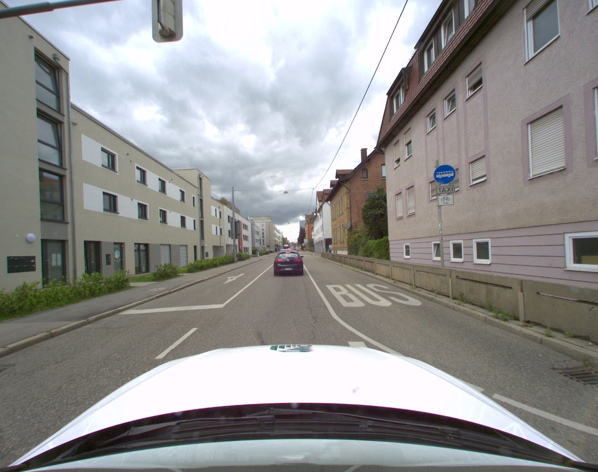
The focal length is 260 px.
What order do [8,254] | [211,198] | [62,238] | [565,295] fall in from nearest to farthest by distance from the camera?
1. [565,295]
2. [8,254]
3. [62,238]
4. [211,198]

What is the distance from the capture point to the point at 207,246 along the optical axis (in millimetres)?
35557

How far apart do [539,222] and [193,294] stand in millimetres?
10707

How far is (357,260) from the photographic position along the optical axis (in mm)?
17369

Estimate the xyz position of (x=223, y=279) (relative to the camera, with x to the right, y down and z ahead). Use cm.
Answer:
(-442, 248, 1454)

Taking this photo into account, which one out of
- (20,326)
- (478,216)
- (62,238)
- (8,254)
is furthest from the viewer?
(62,238)

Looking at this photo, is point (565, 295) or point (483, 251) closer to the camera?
point (565, 295)

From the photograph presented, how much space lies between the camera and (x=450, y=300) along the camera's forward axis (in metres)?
6.79

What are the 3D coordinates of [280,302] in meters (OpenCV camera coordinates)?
(-0.56, 1.91, 7.32)

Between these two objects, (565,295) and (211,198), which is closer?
(565,295)

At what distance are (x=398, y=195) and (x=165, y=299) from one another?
12783 mm

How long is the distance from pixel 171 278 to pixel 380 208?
16.8m

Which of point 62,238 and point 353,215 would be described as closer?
point 62,238

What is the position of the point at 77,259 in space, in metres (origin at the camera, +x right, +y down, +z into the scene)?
(-12.32, 1.29, 13.58)

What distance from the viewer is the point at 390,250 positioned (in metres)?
16.0

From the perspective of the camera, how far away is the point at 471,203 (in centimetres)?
882

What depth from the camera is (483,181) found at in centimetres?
829

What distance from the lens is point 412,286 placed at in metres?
8.92

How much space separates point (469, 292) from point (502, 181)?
11.6 ft

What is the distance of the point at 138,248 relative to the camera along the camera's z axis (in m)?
19.7

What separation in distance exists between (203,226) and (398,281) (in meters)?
29.5

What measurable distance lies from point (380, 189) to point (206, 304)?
61.6 feet

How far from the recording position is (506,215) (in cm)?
744
